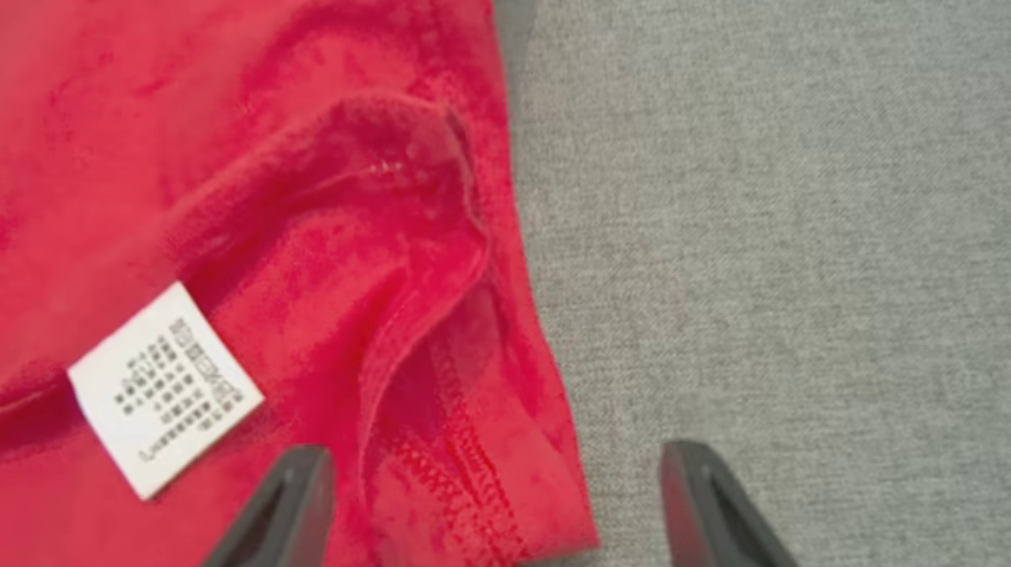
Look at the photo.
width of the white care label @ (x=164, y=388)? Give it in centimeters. 2.7 cm
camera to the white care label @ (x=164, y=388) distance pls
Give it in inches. 5.6 in
